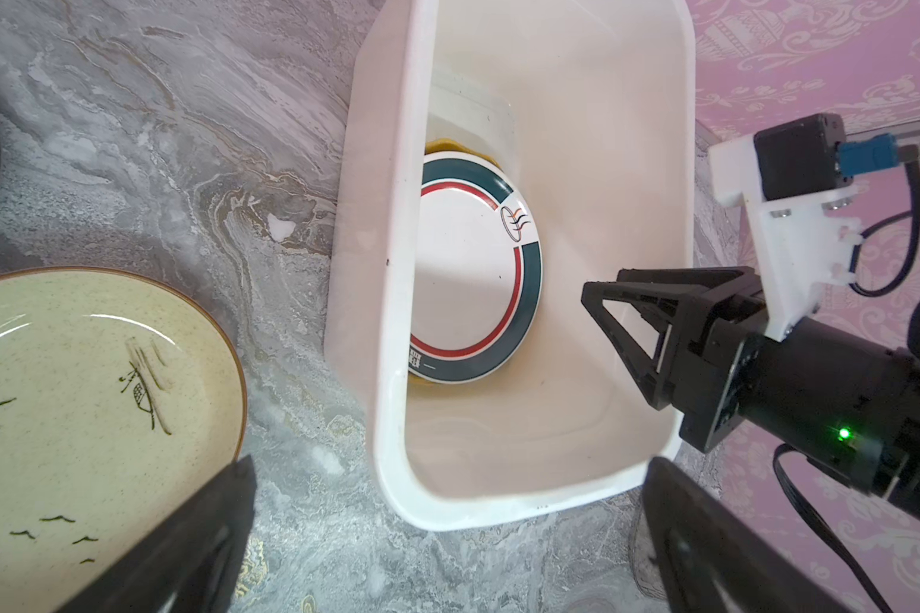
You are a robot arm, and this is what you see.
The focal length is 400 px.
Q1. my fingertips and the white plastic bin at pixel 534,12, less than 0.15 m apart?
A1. No.

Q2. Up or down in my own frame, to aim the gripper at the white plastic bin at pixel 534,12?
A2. Up.

